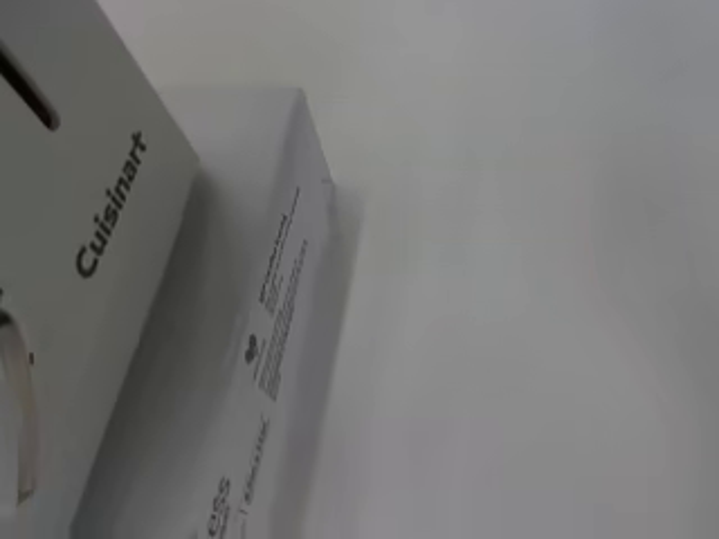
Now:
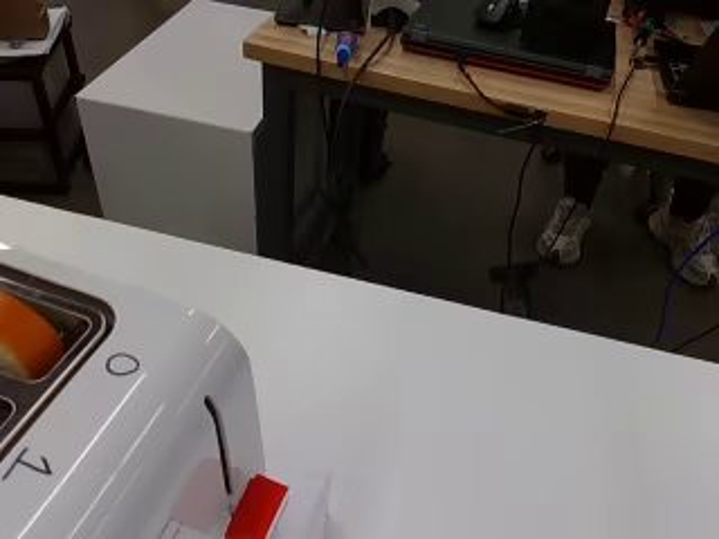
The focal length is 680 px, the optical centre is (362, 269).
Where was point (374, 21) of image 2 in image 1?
out of view
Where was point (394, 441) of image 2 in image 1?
[447, 88]
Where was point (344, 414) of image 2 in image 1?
[354, 70]
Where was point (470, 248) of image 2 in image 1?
out of view
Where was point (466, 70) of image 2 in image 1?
out of view
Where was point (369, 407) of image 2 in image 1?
[395, 50]
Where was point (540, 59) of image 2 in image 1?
out of view
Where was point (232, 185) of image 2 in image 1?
out of view
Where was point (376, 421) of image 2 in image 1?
[410, 67]
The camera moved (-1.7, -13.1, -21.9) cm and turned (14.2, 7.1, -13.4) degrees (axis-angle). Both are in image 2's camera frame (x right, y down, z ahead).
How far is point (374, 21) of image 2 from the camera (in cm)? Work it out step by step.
In image 1: out of view, so can't triangulate
Depth ~ 119.1 cm
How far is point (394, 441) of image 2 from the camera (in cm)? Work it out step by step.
In image 1: (447, 88)
Lens distortion: small
Corrected for the turn = (447, 88) rotated by (-14.2, -7.1, 13.4) degrees = (380, 274)
Disparity in y = 274 - 441 = -167 px
Pixels from centre = 274 - 269 = 5 px
Depth = (focal length * move down - pixels from centre * move ahead) / disparity = (680 * (-13.1) - 5 * (-21.9)) / (-167) = (-8908 - (-109.5)) / (-167) = -8798.5 / (-167) = 52.7 cm
